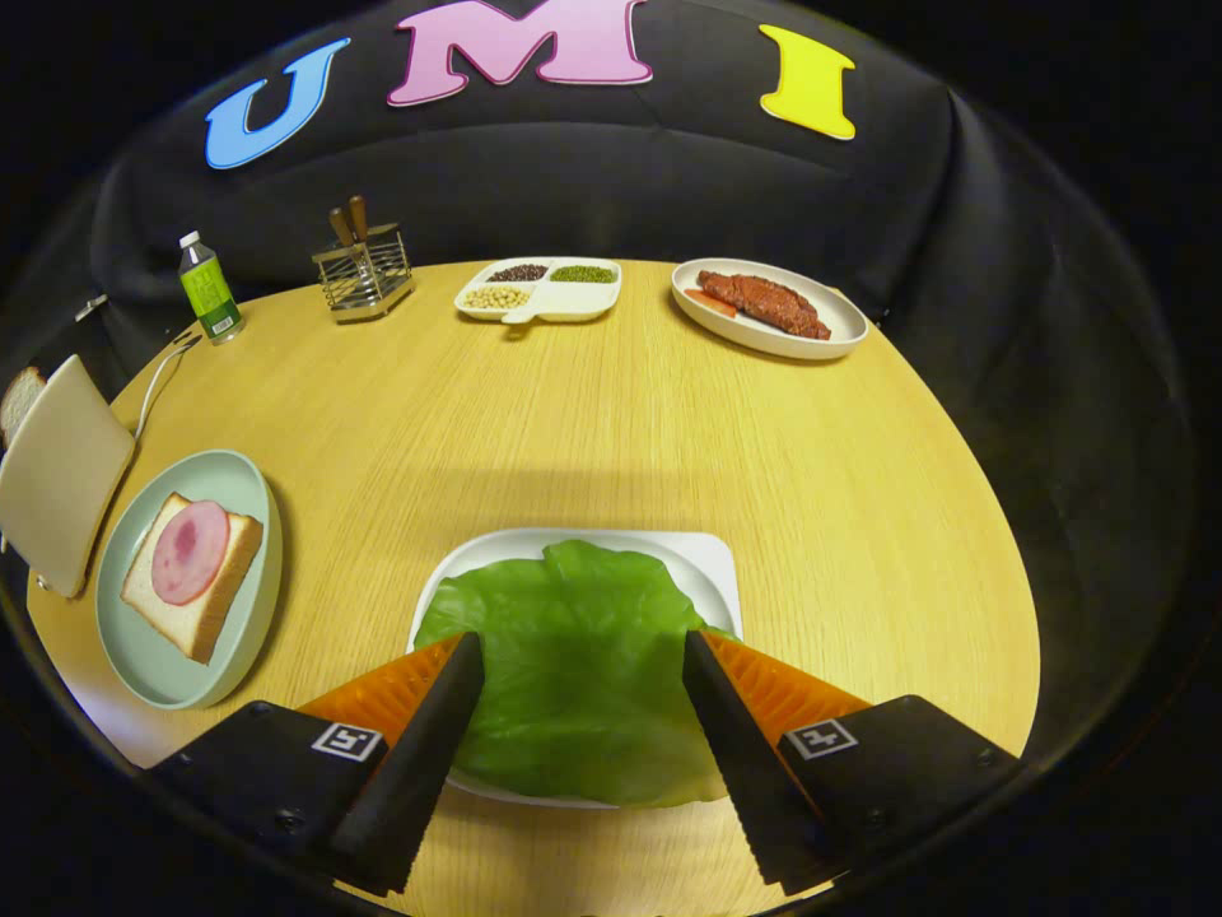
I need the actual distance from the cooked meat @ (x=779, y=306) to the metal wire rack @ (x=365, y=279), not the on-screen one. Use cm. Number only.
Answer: 43.3
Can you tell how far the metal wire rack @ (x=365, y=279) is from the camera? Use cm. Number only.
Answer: 36.1
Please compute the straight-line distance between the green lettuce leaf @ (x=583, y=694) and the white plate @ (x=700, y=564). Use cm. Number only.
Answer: 8.4
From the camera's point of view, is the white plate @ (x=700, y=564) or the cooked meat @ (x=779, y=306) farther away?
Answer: cooked meat
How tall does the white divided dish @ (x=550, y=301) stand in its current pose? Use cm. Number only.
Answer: 2.1
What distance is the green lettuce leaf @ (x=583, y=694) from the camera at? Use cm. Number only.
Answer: 14.0
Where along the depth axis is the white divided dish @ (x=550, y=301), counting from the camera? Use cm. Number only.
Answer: 36.7
